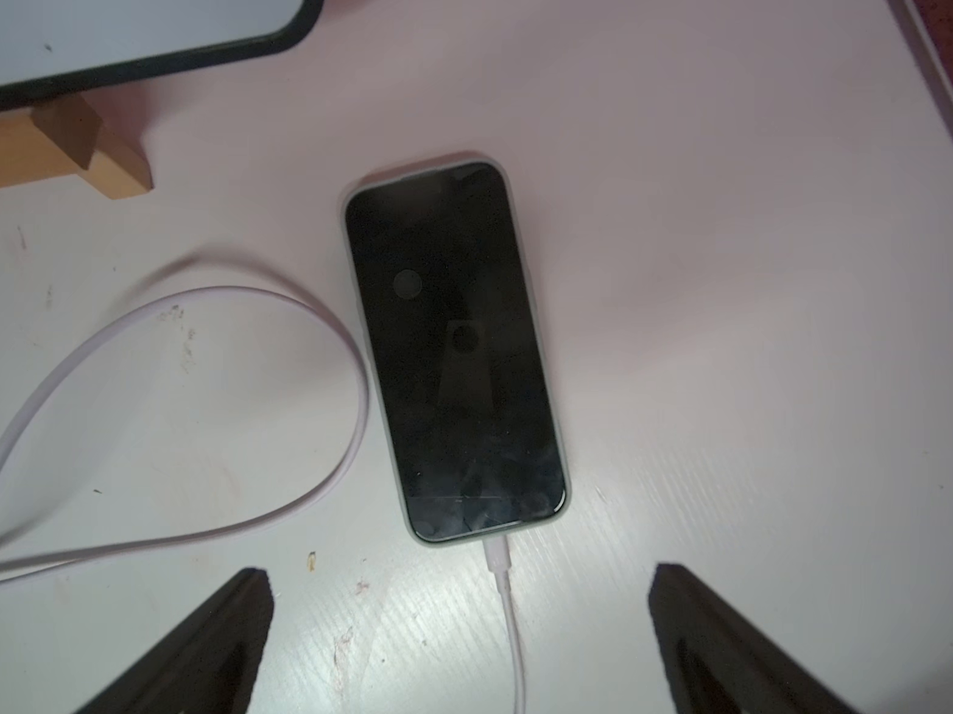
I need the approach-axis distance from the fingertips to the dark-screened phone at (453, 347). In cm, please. The approach-axis offset between the TCP and the dark-screened phone at (453, 347) is 9.8 cm.
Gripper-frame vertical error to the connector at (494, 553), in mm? The gripper's vertical error to the connector at (494, 553), expressed in its own frame, is 70 mm down.
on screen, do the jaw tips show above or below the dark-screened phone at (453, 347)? In the picture, the jaw tips are below the dark-screened phone at (453, 347).
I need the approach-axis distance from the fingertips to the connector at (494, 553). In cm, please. The approach-axis offset between the TCP and the connector at (494, 553) is 6.9 cm.
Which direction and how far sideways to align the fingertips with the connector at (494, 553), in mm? Seen from the wrist camera, the connector at (494, 553) is offset from the fingertips by 17 mm right.
